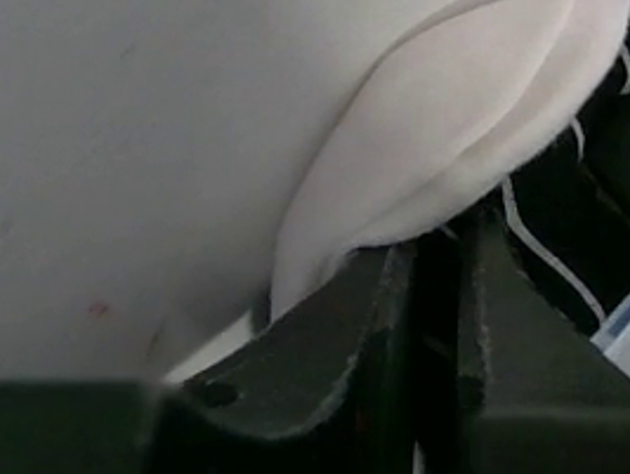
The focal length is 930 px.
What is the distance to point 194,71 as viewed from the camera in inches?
4.14

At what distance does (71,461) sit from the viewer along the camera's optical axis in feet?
0.116

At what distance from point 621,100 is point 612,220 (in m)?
0.023

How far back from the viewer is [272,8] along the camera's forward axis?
10.7 cm

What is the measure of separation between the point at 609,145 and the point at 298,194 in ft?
0.186

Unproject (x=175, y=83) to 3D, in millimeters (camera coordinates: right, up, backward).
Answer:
(-15, 17, -104)

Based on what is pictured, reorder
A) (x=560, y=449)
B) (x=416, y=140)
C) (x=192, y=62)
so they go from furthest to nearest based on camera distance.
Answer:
1. (x=416, y=140)
2. (x=192, y=62)
3. (x=560, y=449)

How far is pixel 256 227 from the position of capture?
13.3 cm

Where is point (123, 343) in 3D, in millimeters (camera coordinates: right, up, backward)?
(-24, -13, -128)

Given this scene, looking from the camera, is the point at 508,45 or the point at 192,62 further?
the point at 508,45

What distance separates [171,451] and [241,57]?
0.258 feet

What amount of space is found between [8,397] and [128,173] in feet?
0.240

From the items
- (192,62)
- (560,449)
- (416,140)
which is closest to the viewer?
(560,449)

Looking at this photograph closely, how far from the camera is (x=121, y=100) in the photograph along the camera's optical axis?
100mm

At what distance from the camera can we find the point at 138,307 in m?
0.125

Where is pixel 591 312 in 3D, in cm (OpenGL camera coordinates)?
(4.6, -1.3, -15.2)

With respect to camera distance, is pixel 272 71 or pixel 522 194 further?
pixel 522 194

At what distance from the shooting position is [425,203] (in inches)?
5.06

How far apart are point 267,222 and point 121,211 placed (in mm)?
27

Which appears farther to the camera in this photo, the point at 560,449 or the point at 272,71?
the point at 272,71

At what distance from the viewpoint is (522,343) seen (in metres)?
0.089

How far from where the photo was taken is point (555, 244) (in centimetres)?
14.9
